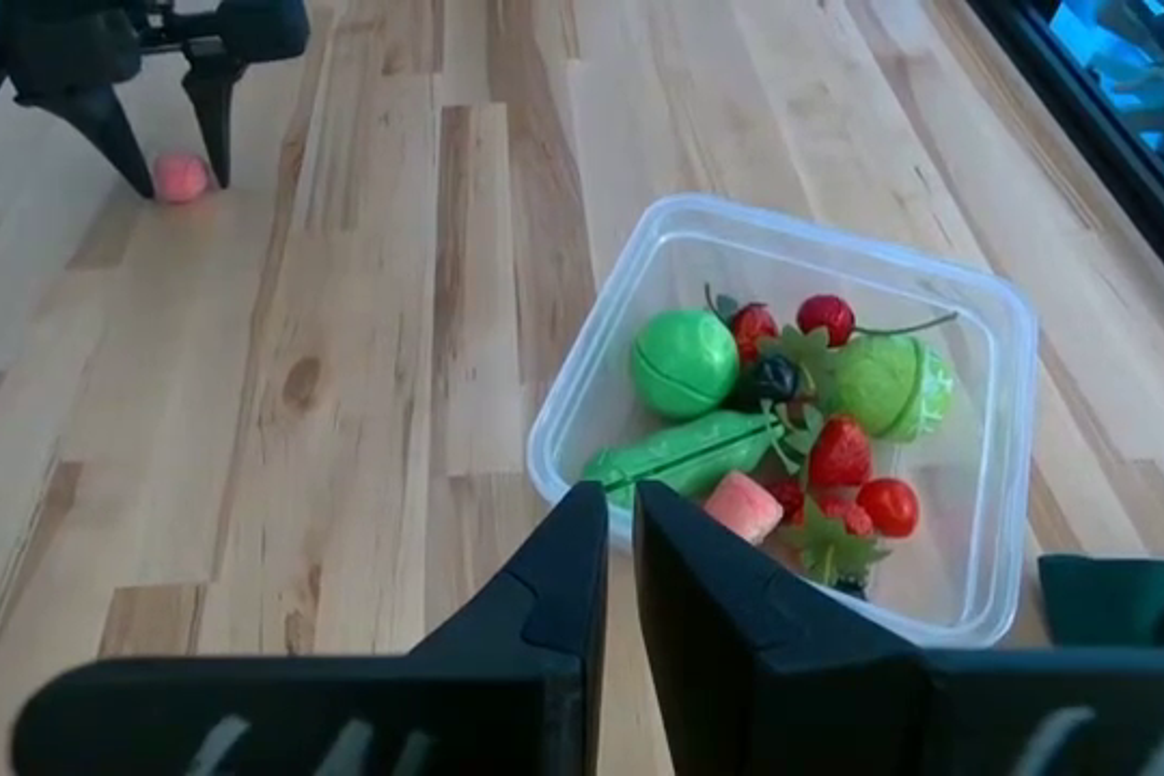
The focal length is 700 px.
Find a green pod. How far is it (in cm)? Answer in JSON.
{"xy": [686, 455], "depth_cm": 32.2}
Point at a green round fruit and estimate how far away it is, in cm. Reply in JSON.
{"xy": [686, 345], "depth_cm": 34.2}
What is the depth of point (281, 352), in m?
0.40
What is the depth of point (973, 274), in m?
0.32
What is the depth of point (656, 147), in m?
0.50
